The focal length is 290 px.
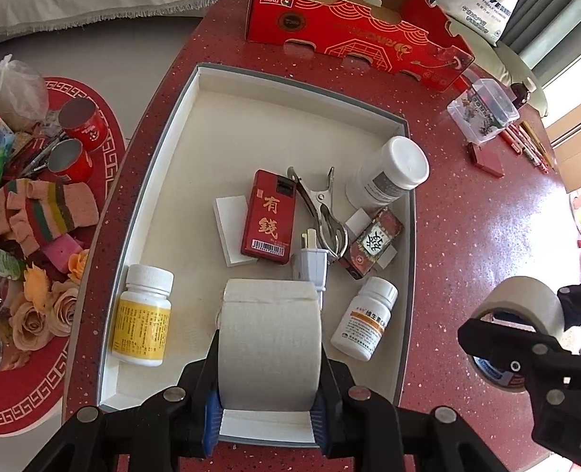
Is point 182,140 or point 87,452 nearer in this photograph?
point 87,452

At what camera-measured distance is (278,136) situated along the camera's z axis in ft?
0.832

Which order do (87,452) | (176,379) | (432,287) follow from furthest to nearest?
(432,287) > (176,379) > (87,452)

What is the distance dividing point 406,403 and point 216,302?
0.620 feet

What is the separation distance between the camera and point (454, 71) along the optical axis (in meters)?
0.314

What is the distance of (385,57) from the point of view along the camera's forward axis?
1.027 feet

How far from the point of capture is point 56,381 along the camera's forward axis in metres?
0.284

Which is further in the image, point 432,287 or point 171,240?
point 432,287

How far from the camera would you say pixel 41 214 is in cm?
29.2

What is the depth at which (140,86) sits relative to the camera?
0.792 meters

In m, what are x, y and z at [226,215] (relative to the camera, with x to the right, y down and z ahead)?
(-0.045, -0.015, 0.205)

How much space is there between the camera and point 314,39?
0.969 feet

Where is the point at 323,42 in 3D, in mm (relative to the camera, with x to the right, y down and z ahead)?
(45, -237, 298)

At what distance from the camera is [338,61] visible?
1.048 feet

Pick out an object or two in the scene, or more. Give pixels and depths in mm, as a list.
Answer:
- red cardboard box [348, 22]: 264 mm
- beige tape roll [270, 345]: 79 mm
- white tray [177, 131]: 224 mm

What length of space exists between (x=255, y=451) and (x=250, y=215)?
177mm

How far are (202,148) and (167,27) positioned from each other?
1090 mm

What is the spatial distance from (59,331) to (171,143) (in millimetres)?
298
